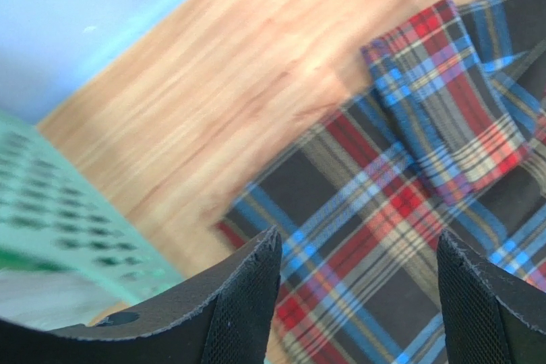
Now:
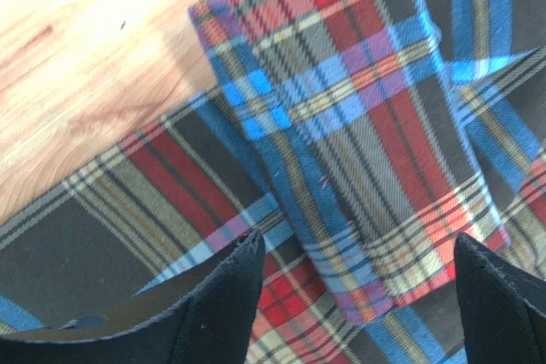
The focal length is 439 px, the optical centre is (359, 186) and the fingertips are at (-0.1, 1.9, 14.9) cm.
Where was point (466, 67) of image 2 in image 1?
[491, 64]
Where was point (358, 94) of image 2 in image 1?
[441, 75]
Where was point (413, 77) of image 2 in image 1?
[465, 66]
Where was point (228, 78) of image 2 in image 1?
[379, 75]
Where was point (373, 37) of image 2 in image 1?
[445, 48]
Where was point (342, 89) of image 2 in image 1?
[433, 74]
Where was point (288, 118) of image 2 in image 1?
[409, 90]
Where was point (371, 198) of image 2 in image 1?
[452, 129]
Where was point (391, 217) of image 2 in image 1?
[464, 139]
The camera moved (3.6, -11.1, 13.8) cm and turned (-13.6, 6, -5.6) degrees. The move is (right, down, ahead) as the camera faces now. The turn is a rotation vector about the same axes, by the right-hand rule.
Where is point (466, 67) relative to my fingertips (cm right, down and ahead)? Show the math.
In image 1: (491, 64)
Lens distortion: small
With the camera's turn undone = (491, 64) rotated by (13.6, -6, 5.6) degrees = (470, -40)
Disparity in y = -40 - 67 = -107 px
Pixels from centre = -40 - 186 = -226 px
Depth = (focal length * move down - pixels from centre * move ahead) / disparity = (439 * (-11.1) - (-226) * 13.8) / (-107) = (-4872.9 - (-3118.8)) / (-107) = -1754.1 / (-107) = 16.4 cm
Right of the camera = (x - centre x) * depth / focal length = (466 - 359) * 16.4 / 439 = 4.0 cm
Down from the camera = (y - centre y) * depth / focal length = (67 - 186) * 16.4 / 439 = -4.4 cm
Offset = (right, down, depth) - fingertips = (4.0, -4.4, 16.4) - (-0.1, 1.9, 14.9) = (4.1, -6.3, 1.5) cm
Between the fingers? no
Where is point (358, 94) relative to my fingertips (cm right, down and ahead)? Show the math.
In image 1: (441, 75)
Lens distortion: small
With the camera's turn undone = (441, 75) rotated by (13.6, -6, 5.6) degrees = (416, -35)
Disparity in y = -35 - 94 = -129 px
Pixels from centre = -35 - 186 = -221 px
Depth = (focal length * move down - pixels from centre * move ahead) / disparity = (439 * (-11.1) - (-221) * 13.8) / (-129) = (-4872.9 - (-3049.8)) / (-129) = -1823.1 / (-129) = 14.1 cm
Right of the camera = (x - centre x) * depth / focal length = (358 - 359) * 14.1 / 439 = 0.0 cm
Down from the camera = (y - centre y) * depth / focal length = (94 - 186) * 14.1 / 439 = -3.0 cm
Offset = (right, down, depth) - fingertips = (0.0, -3.0, 14.1) - (-0.1, 1.9, 14.9) = (0.1, -4.9, -0.8) cm
Between the fingers? no
